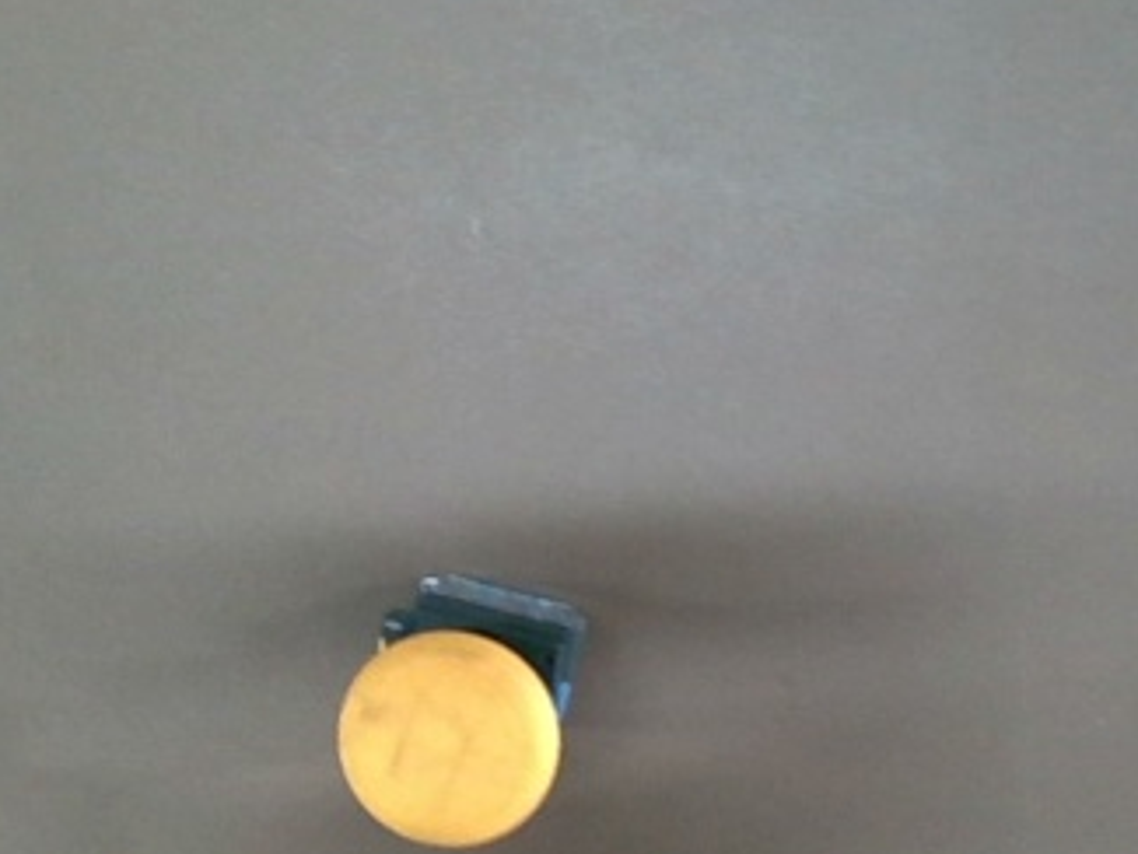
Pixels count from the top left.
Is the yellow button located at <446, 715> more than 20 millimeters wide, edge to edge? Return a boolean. true
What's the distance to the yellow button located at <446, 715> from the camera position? Estimated at 23.8 centimeters.
